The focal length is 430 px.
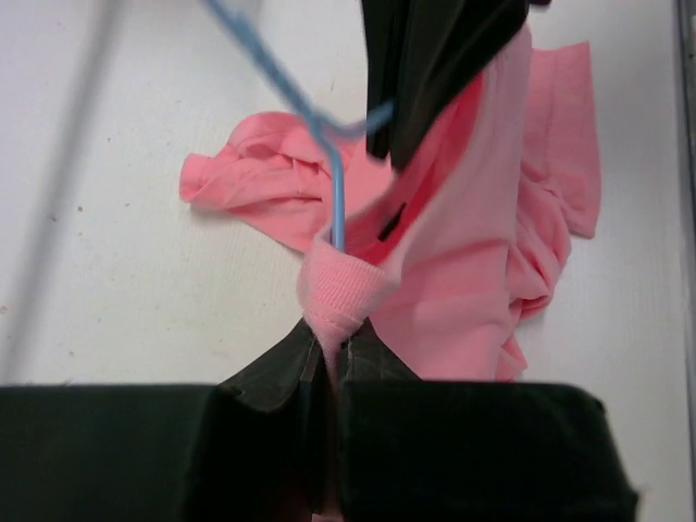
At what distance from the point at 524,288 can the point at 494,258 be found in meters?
0.057

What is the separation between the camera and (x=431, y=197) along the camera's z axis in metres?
0.197

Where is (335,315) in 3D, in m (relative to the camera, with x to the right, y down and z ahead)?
(-0.004, 0.013, 0.113)

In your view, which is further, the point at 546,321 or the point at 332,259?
the point at 546,321

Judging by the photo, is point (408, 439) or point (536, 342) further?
point (536, 342)

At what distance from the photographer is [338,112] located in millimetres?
357

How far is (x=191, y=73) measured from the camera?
0.392 m

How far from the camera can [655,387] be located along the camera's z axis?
0.274 m

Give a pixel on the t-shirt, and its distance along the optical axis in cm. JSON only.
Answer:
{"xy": [468, 250], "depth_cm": 23.0}

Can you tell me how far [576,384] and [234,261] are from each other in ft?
0.868

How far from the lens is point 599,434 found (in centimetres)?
3.2

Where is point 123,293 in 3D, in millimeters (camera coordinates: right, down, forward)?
(-189, 22, 350)

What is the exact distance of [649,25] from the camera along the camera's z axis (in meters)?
0.331

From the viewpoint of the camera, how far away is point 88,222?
1.220ft

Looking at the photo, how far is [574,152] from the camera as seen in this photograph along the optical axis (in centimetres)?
31.4

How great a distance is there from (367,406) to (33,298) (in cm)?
42.7

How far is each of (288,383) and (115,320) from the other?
12.64 inches

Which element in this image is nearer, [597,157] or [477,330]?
[477,330]
